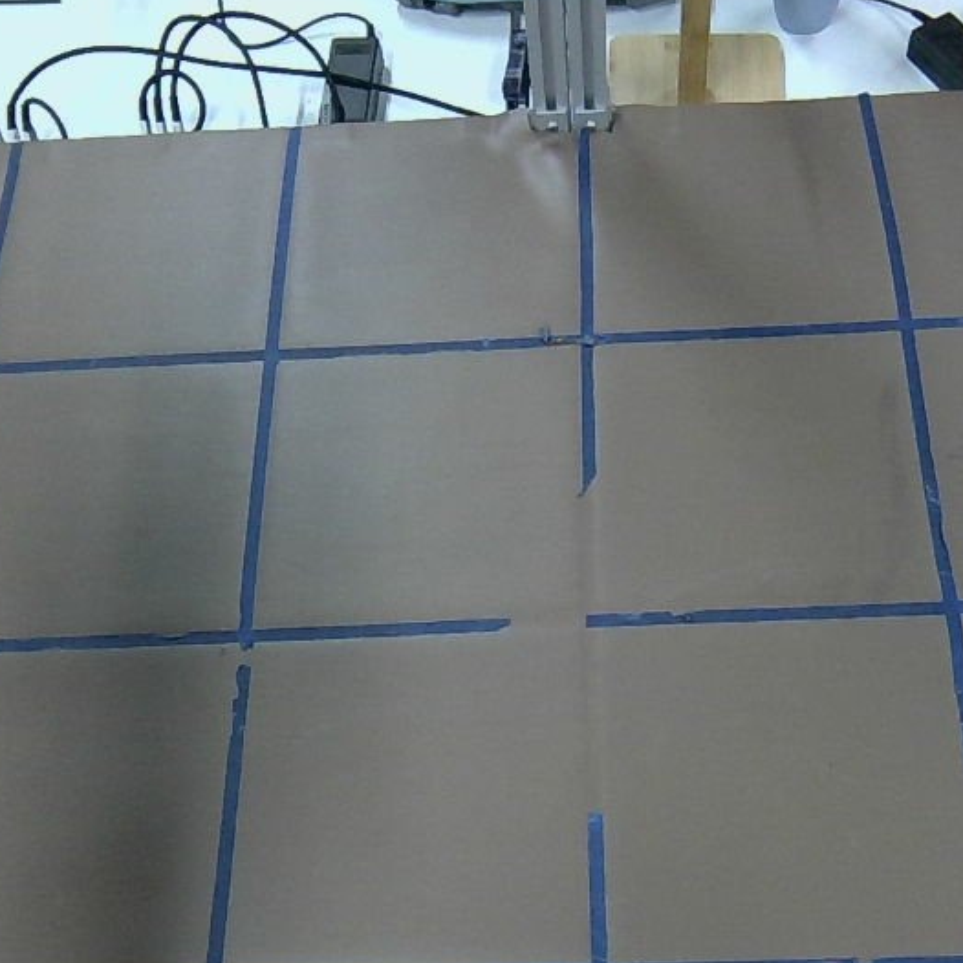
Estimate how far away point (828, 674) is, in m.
0.862
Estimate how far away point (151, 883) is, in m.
0.824
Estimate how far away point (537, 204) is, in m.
1.042
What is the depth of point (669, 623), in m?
0.877
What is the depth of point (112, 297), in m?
1.032
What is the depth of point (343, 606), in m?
0.898
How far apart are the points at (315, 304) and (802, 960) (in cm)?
61.7
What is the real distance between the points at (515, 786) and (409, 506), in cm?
23.0
